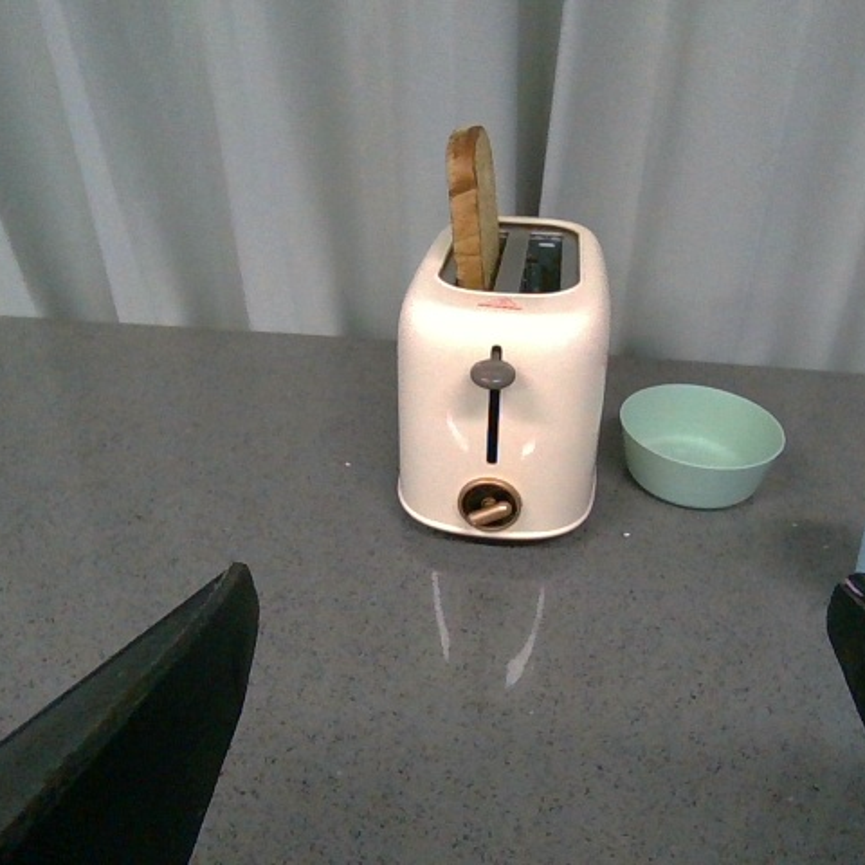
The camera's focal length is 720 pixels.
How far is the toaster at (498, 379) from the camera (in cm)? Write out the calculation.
Real size ≈ 12.1 cm
Opposite edges: (399, 379), (604, 379)
Apparent size = 604 - 399 = 205 px
Depth = focal length × real size / apparent size = 720 × 12.1 / 205 = 42.5 cm
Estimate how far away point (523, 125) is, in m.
0.622
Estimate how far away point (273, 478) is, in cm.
53.9
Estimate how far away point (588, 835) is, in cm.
31.5
